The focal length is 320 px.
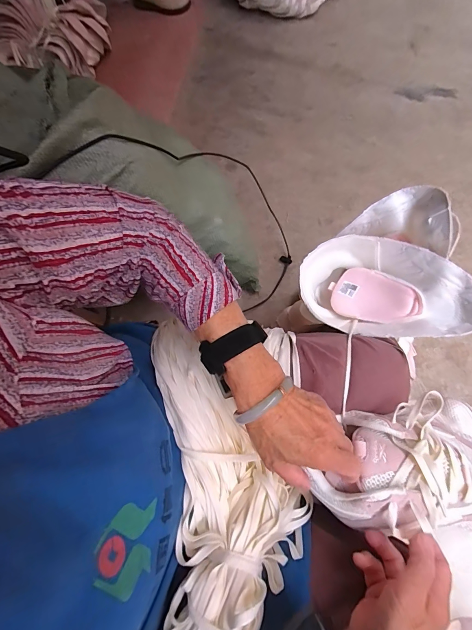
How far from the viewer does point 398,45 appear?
1.09 m

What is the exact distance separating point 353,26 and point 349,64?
0.669 feet

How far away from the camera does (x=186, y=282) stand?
0.29 meters

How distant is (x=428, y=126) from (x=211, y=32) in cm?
93.5

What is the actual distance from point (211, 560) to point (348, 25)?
167.1cm

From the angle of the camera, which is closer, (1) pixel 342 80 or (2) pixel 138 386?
(2) pixel 138 386

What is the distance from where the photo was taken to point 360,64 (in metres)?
1.09

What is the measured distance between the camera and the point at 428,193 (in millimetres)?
412

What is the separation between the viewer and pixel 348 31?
45.16 inches

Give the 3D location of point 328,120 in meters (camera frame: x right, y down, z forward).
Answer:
(0.316, -0.658, 1.013)

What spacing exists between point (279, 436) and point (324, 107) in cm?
113.1

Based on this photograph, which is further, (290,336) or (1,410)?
(290,336)

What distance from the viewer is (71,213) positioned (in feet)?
0.75

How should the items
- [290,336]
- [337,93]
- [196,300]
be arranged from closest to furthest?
1. [196,300]
2. [290,336]
3. [337,93]

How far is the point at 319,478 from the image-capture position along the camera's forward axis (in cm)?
34.2

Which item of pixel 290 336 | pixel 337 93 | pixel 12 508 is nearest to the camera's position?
pixel 12 508

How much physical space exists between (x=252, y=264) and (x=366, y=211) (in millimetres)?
366

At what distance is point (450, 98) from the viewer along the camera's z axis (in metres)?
1.01

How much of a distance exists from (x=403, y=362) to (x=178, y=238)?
298 mm

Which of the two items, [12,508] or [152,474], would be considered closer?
[12,508]

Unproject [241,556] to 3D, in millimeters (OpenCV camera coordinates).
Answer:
(8, 241, 328)

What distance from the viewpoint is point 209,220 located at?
0.66 metres

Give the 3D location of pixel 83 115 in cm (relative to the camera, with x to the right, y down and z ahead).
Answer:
(-22.4, -29.9, 47.7)
